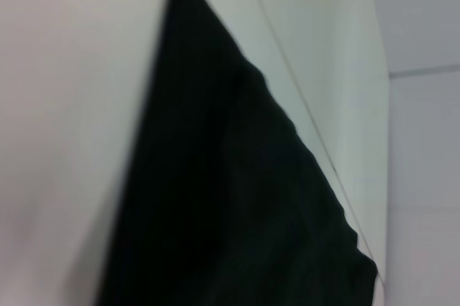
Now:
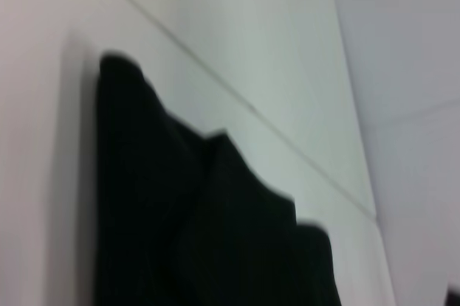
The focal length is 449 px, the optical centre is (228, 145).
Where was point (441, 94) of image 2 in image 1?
out of view
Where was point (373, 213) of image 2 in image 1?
[383, 279]
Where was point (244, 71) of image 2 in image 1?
[335, 143]
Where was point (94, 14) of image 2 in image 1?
[287, 95]
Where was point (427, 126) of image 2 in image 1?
[443, 220]
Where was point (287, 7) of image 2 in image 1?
[363, 98]
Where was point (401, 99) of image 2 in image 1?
[427, 193]
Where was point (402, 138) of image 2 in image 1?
[421, 224]
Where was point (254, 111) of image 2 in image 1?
[335, 173]
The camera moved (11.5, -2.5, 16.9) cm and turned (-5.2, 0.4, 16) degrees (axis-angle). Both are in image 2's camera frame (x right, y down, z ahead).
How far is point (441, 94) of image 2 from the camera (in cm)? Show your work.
Match in image 1: out of view, so can't triangulate
Depth ≈ 83.3 cm
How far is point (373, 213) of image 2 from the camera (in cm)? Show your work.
Match in image 1: (383, 279)
Lens distortion: small
With the camera's turn undone = (383, 279) rotated by (5.2, -0.4, -16) degrees = (401, 190)
Disparity in x = 401 - 373 = 28 px
Pixels from centre = 401 - 228 = 173 px
Depth = (focal length · move right - pixels from centre · move ahead) / disparity = (449 · 11.5 - 173 · 16.9) / 28 = (5163.5 - 2923.7) / 28 = 2239.8 / 28 = 80.0 cm
